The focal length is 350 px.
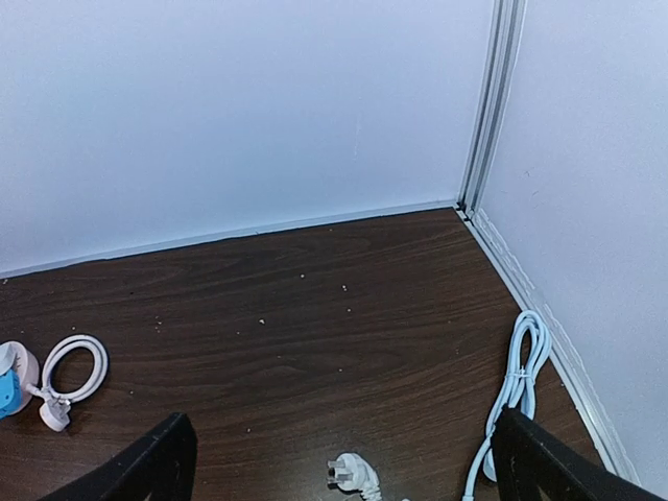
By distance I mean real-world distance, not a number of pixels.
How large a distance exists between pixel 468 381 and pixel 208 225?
430 mm

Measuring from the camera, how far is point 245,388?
1.156 ft

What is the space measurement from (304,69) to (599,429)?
1.845 feet

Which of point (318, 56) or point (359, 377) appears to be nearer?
point (359, 377)

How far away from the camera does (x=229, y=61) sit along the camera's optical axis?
38.3cm

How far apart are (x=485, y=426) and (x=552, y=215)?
28.3cm

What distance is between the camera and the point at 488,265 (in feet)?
1.572

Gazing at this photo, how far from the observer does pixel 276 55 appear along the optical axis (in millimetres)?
393

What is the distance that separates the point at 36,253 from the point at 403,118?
666mm

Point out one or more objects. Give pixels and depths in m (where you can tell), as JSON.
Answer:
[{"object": "light blue cable", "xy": [517, 381]}, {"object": "loose white plug", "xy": [353, 472], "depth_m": 0.263}]

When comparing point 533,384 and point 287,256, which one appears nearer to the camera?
point 533,384

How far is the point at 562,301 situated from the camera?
1.320ft

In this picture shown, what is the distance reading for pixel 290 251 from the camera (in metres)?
0.505

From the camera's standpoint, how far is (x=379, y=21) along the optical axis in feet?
1.273

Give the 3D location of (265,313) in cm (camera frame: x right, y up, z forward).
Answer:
(-9.0, -8.0, 42.5)

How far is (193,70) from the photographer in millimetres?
379

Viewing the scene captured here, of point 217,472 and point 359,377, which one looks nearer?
point 217,472

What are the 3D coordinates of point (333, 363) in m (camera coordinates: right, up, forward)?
(-0.006, -0.127, 0.376)
